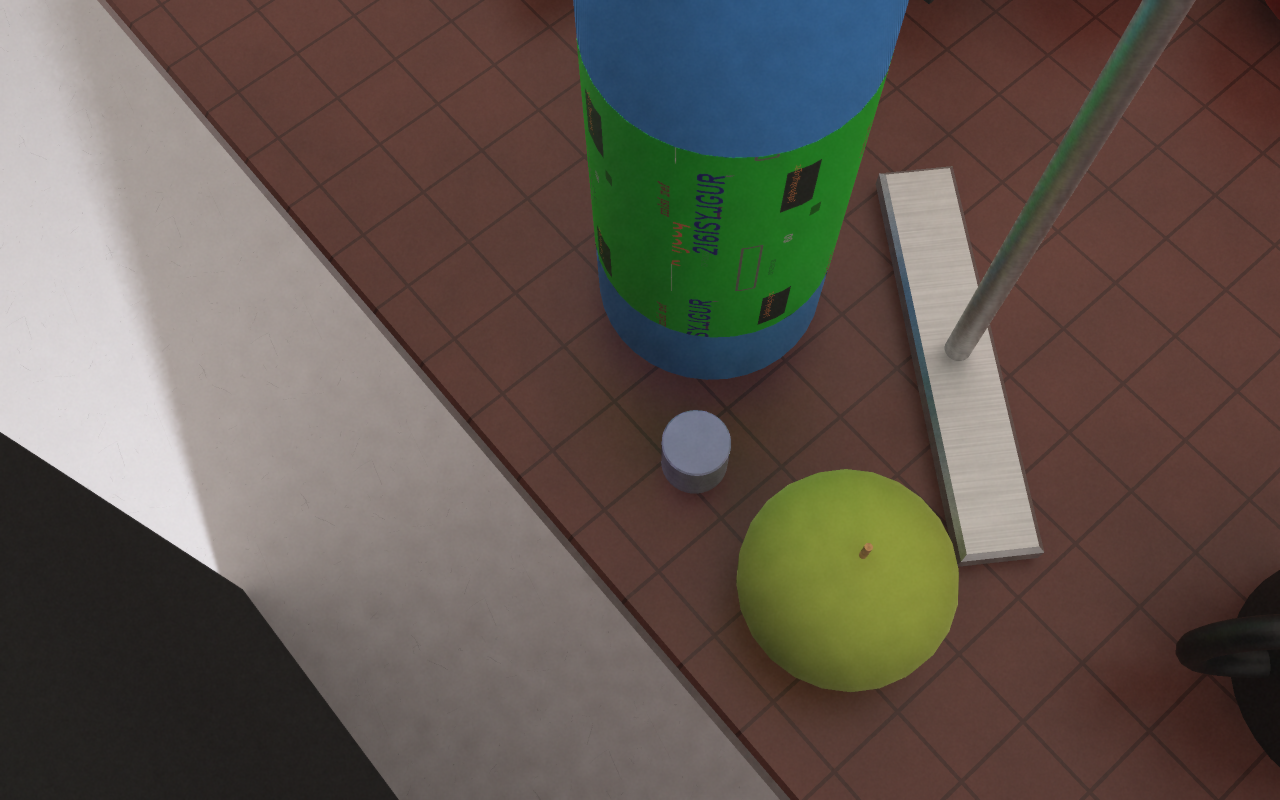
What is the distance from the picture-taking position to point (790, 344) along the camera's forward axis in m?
0.452

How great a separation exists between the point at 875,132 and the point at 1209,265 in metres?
0.143

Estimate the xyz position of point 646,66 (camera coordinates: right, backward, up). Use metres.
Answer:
(0.002, -0.286, 0.081)

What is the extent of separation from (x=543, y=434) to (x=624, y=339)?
1.92 inches

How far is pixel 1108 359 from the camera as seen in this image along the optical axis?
0.456m

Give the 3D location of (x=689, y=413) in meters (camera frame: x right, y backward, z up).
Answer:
(0.018, -0.425, -0.005)

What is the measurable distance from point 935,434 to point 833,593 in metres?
0.102

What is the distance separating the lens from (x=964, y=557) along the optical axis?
1.368 ft

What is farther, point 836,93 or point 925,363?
point 925,363

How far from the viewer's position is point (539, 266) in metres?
0.472

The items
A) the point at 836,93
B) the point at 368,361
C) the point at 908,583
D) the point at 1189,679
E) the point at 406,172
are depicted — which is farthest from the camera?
the point at 368,361

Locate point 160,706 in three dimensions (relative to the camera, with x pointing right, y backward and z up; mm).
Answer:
(-264, -651, -169)

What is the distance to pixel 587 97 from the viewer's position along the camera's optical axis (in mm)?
333

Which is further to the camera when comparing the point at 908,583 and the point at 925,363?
the point at 925,363

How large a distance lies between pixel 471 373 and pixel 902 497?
0.174m

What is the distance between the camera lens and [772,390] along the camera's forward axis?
45.2 centimetres

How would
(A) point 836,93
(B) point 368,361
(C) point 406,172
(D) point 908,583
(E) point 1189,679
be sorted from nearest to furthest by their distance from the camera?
1. (A) point 836,93
2. (D) point 908,583
3. (E) point 1189,679
4. (C) point 406,172
5. (B) point 368,361

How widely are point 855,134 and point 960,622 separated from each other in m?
0.187

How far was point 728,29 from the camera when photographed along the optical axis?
0.262m

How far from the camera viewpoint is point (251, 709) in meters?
0.854

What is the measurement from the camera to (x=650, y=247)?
369mm

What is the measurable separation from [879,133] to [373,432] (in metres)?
0.909

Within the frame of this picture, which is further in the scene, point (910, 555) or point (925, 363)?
point (925, 363)
